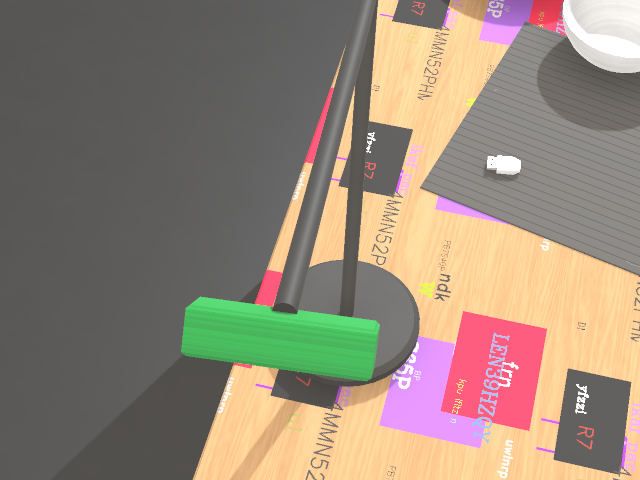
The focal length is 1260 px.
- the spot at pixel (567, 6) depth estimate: 1.27 meters
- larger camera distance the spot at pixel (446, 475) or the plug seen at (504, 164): The plug seen at (504, 164)
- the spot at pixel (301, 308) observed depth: 1.07 meters
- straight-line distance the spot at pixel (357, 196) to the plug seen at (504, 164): 0.25 meters
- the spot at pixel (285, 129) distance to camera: 2.13 meters
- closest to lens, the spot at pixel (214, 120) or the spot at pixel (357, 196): The spot at pixel (357, 196)
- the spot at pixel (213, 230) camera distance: 1.99 meters
